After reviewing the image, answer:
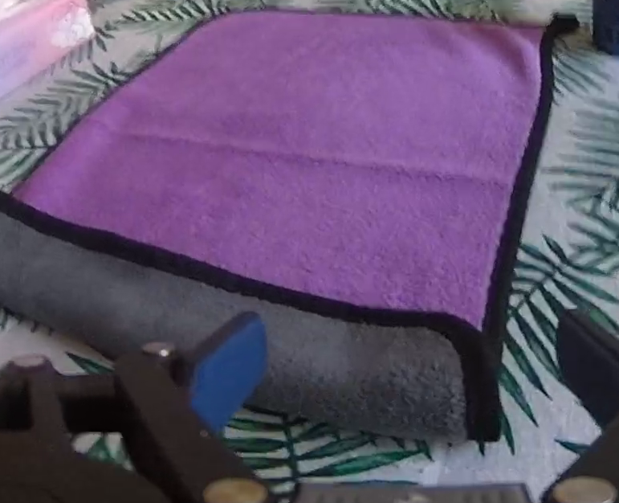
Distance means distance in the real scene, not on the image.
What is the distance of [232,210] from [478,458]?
166 millimetres

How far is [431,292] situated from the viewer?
233 mm

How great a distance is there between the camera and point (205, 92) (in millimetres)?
380

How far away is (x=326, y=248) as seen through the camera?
26.1 centimetres

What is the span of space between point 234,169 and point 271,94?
0.075m

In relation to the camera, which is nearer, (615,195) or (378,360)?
(378,360)

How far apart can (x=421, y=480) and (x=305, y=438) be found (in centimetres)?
4.3

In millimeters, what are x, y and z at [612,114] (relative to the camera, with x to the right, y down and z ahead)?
(173, -77, 304)

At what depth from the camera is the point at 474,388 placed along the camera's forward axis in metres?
0.174

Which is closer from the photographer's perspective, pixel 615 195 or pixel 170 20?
pixel 615 195

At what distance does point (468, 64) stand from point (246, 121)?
146mm

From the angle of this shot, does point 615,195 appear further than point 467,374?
Yes

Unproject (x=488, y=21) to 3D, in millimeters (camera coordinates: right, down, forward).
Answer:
(130, -171, 404)

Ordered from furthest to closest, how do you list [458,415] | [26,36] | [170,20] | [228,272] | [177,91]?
1. [170,20]
2. [26,36]
3. [177,91]
4. [228,272]
5. [458,415]

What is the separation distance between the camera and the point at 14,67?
1.451 ft

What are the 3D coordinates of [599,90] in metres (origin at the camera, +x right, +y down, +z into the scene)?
(0.176, -0.097, 0.323)

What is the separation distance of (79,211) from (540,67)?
0.289 meters

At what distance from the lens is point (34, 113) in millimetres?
415

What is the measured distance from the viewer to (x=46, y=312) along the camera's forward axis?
25.0cm

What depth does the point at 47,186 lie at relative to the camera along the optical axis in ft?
1.068

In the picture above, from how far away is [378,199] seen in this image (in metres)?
0.278

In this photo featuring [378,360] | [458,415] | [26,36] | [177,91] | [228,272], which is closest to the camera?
[458,415]

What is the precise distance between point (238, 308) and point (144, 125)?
179mm
